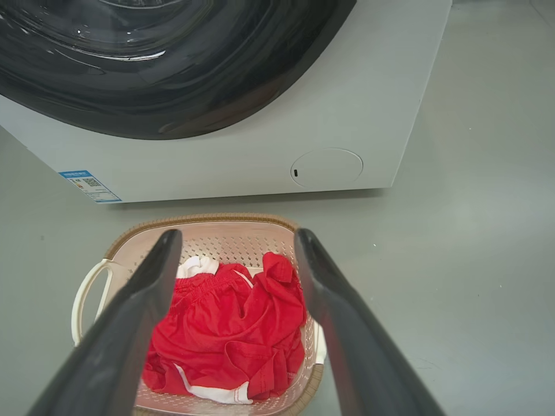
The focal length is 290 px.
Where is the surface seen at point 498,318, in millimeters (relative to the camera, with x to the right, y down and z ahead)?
(297, 149, 392)

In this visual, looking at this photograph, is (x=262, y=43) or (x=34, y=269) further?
(x=34, y=269)

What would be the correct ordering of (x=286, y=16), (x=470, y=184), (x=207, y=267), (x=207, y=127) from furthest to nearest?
(x=470, y=184), (x=207, y=267), (x=207, y=127), (x=286, y=16)

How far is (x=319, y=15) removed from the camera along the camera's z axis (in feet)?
0.862

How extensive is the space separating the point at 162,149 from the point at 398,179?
419 millimetres

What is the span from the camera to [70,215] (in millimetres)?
653

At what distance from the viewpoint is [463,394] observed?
344 millimetres

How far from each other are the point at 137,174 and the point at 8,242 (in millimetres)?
482

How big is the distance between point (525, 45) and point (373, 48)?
2.212 feet

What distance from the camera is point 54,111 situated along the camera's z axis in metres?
0.345

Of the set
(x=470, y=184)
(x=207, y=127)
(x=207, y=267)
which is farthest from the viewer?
(x=470, y=184)

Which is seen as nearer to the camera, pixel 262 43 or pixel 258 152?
pixel 262 43

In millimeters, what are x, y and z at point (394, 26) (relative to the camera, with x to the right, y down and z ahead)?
(113, -175, 296)

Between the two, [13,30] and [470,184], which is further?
[470,184]

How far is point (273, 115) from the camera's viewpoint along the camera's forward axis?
0.380 meters

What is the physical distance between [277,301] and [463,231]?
12.54 inches

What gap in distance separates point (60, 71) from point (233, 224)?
0.278m

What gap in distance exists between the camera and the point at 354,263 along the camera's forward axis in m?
0.469

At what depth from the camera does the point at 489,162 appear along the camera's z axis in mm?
544

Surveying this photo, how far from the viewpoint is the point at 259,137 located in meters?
0.413

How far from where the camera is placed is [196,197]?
547mm

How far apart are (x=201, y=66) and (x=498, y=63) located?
0.725 meters

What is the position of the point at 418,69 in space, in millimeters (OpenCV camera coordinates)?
(153, -150, 333)
